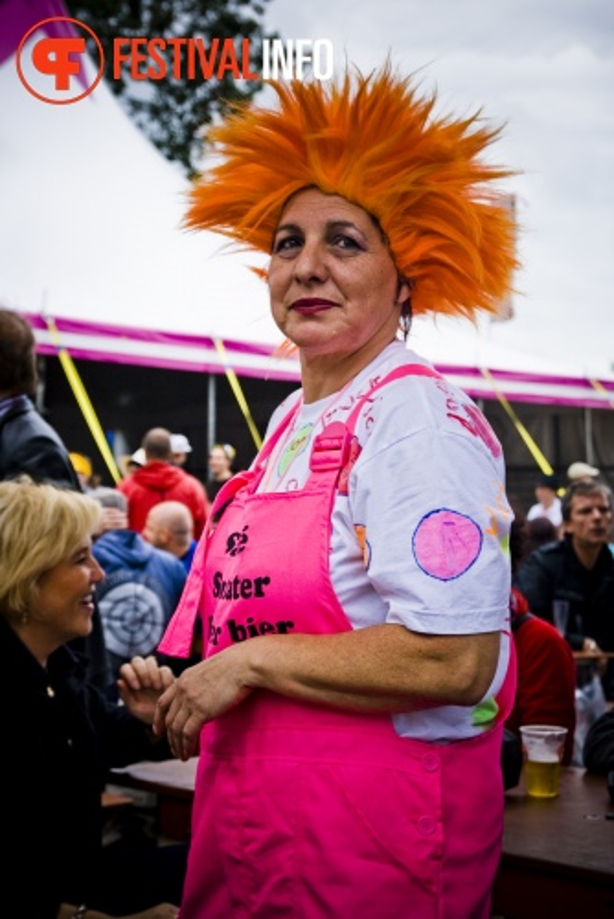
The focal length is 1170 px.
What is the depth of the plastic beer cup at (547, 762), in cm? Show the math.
Endpoints: (542, 724), (542, 799)
Physical span ≈ 17.2 cm
Span in pixels = 799 - 724 = 75 px
Depth = focal length × physical span / span in pixels = 1170 × 17.2 / 75 = 268.3 cm
